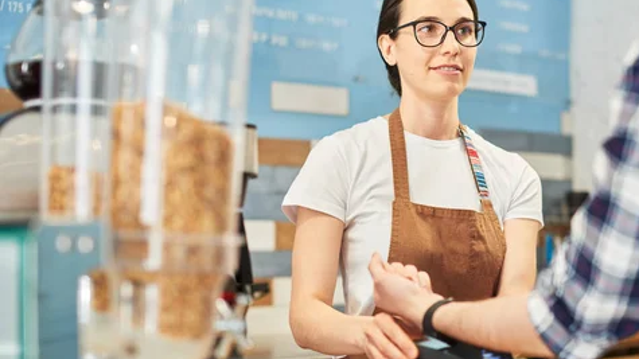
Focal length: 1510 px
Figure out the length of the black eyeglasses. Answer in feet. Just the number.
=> 0.5
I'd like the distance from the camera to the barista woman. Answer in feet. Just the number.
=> 7.4
